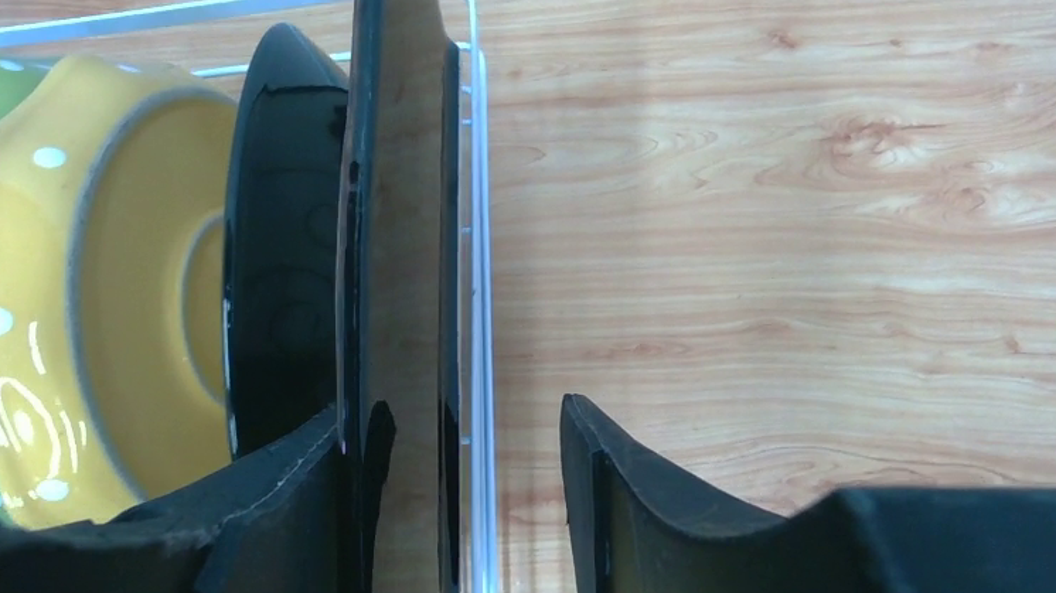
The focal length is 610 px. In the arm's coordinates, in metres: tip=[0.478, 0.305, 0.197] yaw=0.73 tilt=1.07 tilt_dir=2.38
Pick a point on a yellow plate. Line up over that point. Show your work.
Yellow plate: at (81, 317)
Going straight down, the gripper lands at: (536, 424)
Offset right in the picture ≈ -0.107 m
Offset up in the picture ≈ 0.023 m
Picture right, in the arm's axes = (cos(yaw), sin(yaw)) = (cos(0.73), sin(0.73)) = (0.745, 0.667)
Picture up, in the arm's axes = (-sin(yaw), cos(yaw)) = (-0.667, 0.745)
Move = offset right × picture right + offset up × picture up = -0.107 × (0.745, 0.667) + 0.023 × (-0.667, 0.745) = (-0.095, -0.054) m
Goal = tip + move = (0.478, 0.305) + (-0.095, -0.054) = (0.383, 0.251) m
Length of the move = √((-0.095)² + (-0.054)²) = 0.109 m
Lined up to begin with (within 0.02 m)? 0.109 ≥ 0.02, so no
